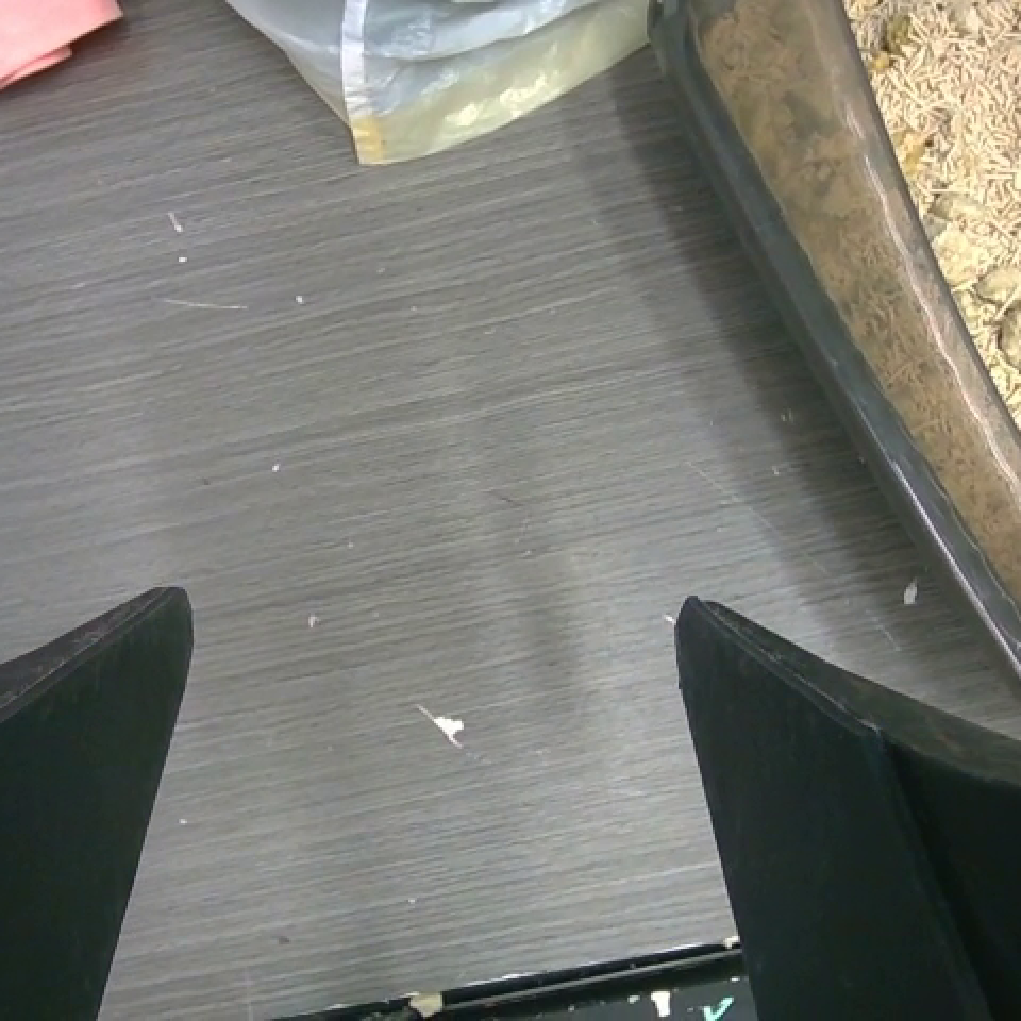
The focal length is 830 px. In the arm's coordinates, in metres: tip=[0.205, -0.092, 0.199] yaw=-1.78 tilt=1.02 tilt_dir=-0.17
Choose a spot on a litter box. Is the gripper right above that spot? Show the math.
Litter box: pixel (766, 73)
Going straight down, the gripper lands at: (464, 617)
Gap right in the picture ≈ 0.099 m
Gap up in the picture ≈ 0.173 m
Picture right, in the arm's axes = (cos(yaw), sin(yaw)) = (cos(-1.78), sin(-1.78)) = (-0.208, -0.978)
Picture up, in the arm's axes = (-sin(yaw), cos(yaw)) = (0.978, -0.208)
Move = gap right × picture right + gap up × picture up = 0.099 × (-0.208, -0.978) + 0.173 × (0.978, -0.208) = (0.149, -0.133) m
New position = tip + move = (0.205, -0.092) + (0.149, -0.133) = (0.354, -0.225) m
Distance to move = √(0.149² + (-0.133)²) = 0.200 m
Lined up (within 0.02 m)? 0.200 ≥ 0.02, so no
